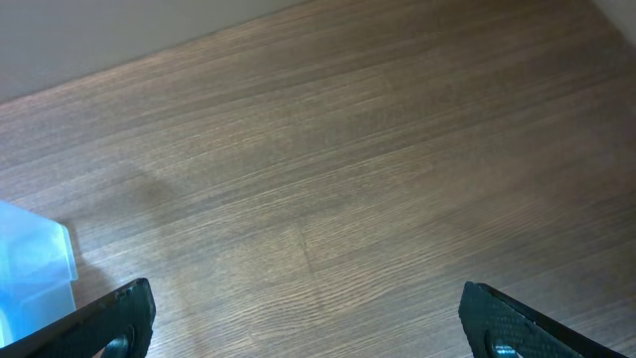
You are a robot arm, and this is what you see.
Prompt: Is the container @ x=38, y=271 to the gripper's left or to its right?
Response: The container @ x=38, y=271? left.

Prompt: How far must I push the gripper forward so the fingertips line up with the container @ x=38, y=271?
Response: Roughly 14.5 cm ahead of the tips.

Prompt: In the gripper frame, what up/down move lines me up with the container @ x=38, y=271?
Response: Go 11.9 cm down.

